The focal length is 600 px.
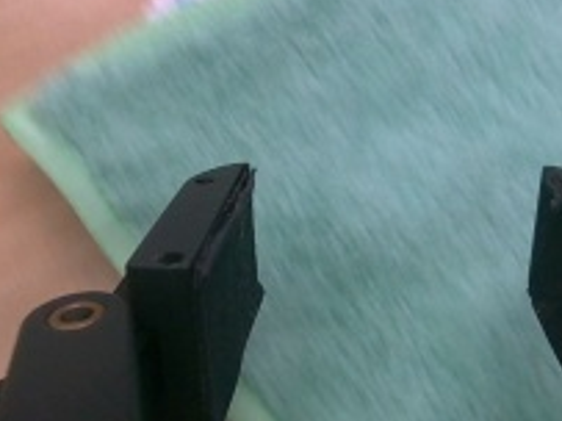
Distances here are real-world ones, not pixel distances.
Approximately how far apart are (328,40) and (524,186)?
0.061m

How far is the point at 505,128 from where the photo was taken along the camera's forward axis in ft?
0.452

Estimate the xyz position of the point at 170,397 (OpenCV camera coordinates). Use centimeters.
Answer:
(-1.4, 2.4, 7.8)

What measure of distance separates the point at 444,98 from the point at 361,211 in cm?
3.7

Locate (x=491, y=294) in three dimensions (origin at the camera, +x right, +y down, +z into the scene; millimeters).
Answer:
(44, 18, 120)

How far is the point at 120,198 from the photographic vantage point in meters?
0.133

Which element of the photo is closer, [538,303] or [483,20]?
[538,303]

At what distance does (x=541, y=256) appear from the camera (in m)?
0.095

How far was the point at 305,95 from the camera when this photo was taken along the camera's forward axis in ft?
0.471

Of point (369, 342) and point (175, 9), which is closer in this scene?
point (369, 342)

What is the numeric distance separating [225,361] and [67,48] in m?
0.100

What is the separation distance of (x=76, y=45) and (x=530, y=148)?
0.367 feet

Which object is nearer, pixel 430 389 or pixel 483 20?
pixel 430 389

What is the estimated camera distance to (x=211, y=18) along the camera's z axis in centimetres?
15.4

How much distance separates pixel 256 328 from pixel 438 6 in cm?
9.6

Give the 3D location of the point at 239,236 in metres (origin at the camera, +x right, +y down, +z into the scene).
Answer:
(-0.006, 0.004, 0.092)

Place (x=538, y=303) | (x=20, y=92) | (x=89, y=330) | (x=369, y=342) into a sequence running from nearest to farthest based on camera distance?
(x=89, y=330), (x=538, y=303), (x=369, y=342), (x=20, y=92)

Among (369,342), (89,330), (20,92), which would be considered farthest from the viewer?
(20,92)

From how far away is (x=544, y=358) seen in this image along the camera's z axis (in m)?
0.114

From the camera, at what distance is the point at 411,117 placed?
0.140 metres

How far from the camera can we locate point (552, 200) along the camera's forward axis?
92mm

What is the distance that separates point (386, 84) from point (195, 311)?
89mm

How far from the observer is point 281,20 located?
15.4 cm
